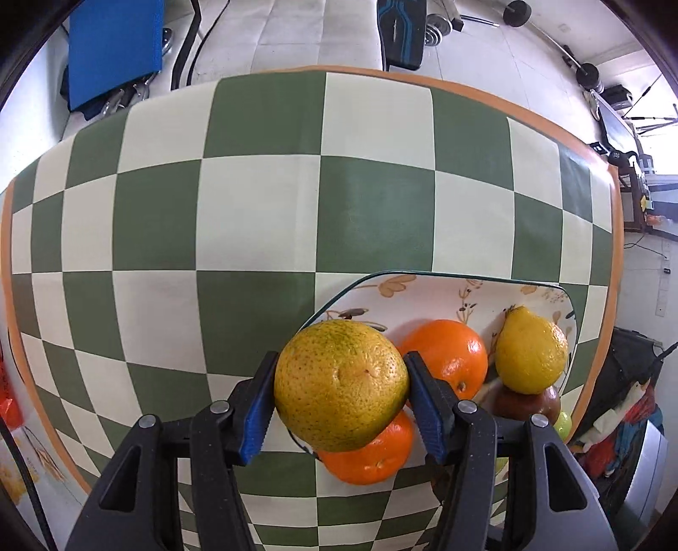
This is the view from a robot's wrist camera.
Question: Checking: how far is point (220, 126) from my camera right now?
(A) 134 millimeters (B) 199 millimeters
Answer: A

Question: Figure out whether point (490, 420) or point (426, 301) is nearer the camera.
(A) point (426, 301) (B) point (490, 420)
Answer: B

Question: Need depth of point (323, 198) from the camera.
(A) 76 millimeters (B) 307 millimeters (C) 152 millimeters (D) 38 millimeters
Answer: C

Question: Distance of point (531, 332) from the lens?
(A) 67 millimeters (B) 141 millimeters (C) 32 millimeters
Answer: B

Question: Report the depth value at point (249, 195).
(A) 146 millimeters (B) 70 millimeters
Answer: A

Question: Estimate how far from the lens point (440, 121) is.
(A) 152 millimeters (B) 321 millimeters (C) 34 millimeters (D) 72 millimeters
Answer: A

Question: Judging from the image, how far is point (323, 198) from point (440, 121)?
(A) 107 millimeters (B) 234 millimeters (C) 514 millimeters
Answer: A

